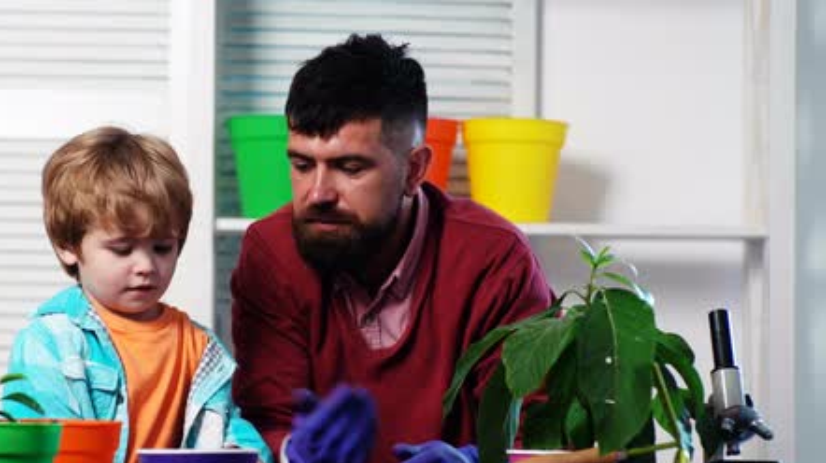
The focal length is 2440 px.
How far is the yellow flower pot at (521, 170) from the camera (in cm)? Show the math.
Opposite edges: (516, 117), (516, 224)
True size ≈ 17.2 cm
Size in the image = 224 - 117 = 107 px
Depth = focal length × true size / size in the image = 2440 × 17.2 / 107 = 392.2 cm
